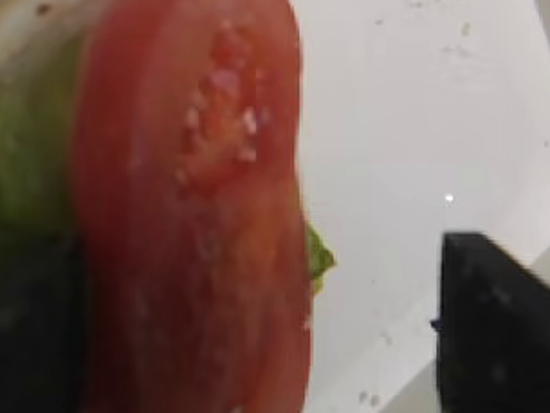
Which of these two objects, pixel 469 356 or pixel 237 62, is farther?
pixel 237 62

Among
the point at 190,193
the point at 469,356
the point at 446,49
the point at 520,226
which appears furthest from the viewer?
the point at 520,226

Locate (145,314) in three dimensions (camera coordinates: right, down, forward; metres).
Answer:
(-0.017, 0.014, 0.120)

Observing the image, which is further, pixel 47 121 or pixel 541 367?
pixel 47 121

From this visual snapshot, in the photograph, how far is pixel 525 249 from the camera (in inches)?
9.60

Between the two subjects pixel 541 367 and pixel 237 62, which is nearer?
pixel 541 367

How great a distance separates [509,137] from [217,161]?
0.397ft

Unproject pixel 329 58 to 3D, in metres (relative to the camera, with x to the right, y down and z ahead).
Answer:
(0.012, -0.032, 0.190)

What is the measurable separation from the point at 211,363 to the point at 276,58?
4.8cm

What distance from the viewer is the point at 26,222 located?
0.14 meters

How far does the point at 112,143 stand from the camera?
11.8 cm

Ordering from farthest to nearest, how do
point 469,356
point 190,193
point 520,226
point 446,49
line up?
point 520,226 > point 446,49 > point 190,193 > point 469,356

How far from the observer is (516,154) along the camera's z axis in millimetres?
231

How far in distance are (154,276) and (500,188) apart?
5.28 inches

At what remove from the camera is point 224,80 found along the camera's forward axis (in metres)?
0.13

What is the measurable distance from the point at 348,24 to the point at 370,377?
0.09m

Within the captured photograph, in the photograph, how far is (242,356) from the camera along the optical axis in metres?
0.14

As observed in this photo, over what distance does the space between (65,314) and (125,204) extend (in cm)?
2.5

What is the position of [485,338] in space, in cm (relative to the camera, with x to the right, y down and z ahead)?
(2.1, 1.3, 9.0)

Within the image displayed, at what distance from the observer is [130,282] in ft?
0.35

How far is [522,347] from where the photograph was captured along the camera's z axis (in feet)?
0.30

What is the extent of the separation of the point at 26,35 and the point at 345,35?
7.6 cm

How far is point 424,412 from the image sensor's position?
10.1 cm
